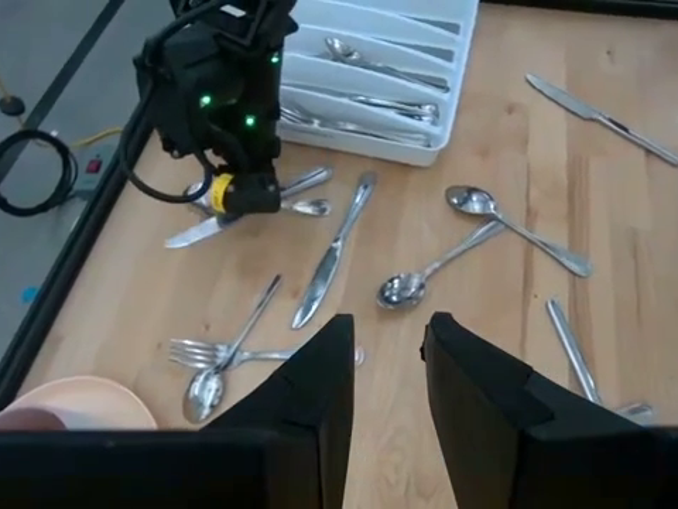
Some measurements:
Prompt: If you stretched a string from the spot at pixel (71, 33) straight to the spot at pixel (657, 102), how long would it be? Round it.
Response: 93 in

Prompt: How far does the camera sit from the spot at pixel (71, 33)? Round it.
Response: 83 in

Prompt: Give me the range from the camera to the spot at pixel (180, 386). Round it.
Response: 18 in

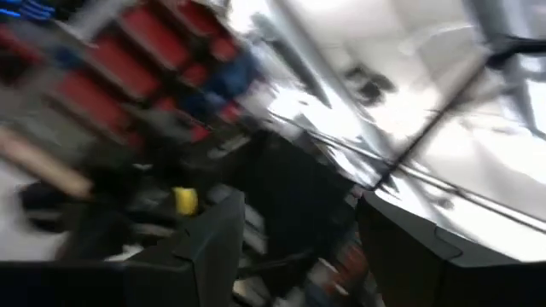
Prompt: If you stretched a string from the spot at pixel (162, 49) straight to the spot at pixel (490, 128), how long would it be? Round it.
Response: 101 in

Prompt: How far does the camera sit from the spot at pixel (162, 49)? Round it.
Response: 78 in

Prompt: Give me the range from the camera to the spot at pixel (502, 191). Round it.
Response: 94 in

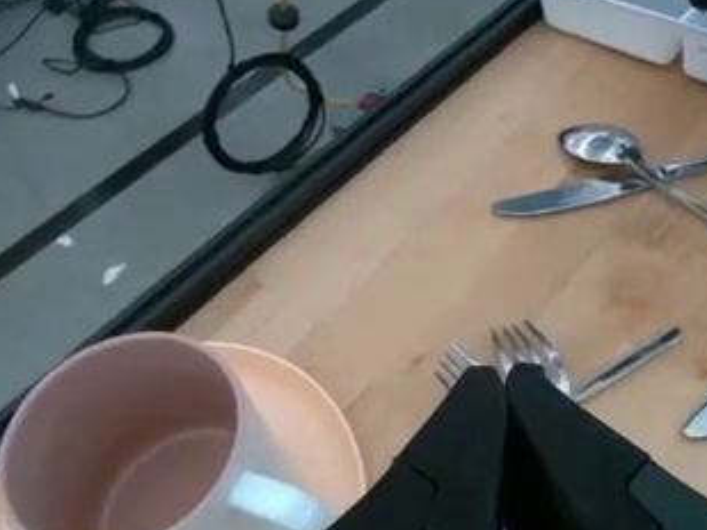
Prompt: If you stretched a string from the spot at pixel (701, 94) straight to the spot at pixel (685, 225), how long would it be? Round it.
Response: 5 in

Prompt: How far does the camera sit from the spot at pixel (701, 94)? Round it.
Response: 19 in

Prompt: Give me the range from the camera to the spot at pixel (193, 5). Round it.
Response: 93 in

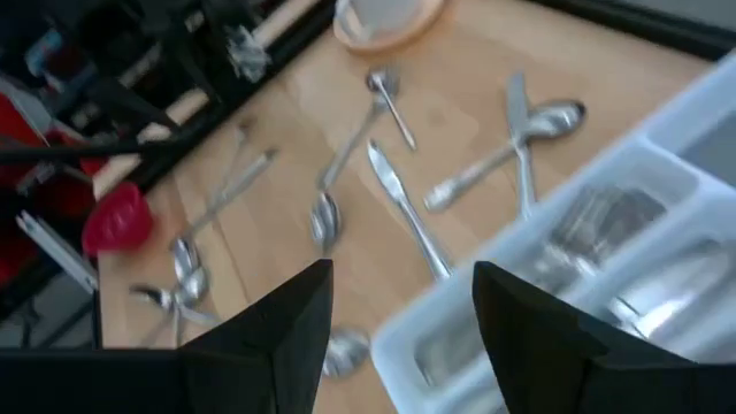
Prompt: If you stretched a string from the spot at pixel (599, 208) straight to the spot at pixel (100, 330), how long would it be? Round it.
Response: 25 in

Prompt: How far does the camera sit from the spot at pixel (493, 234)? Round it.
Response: 13 in

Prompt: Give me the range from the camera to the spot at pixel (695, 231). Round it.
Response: 10 in

